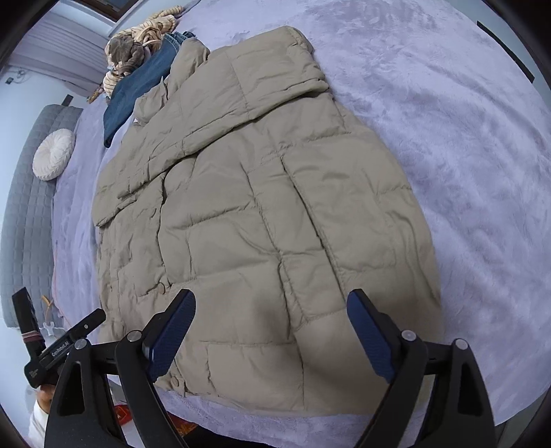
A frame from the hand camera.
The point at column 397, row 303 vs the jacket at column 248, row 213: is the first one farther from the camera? no
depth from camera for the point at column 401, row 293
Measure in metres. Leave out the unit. 0.129
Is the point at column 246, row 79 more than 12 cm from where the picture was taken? yes
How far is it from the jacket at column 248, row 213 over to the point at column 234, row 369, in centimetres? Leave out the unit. 15.1
